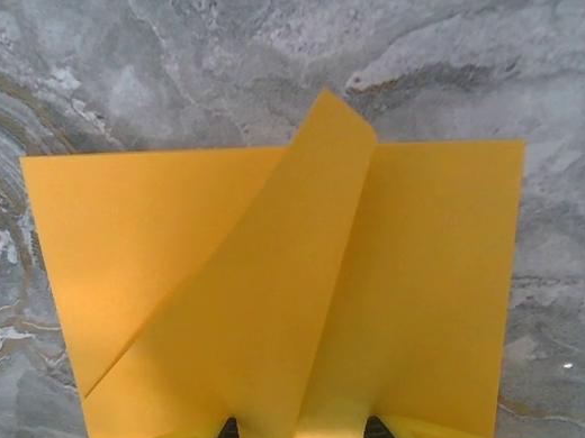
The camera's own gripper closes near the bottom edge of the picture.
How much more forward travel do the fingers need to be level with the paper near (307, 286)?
Around 0.6cm to go.
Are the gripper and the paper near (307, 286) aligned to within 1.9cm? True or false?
false
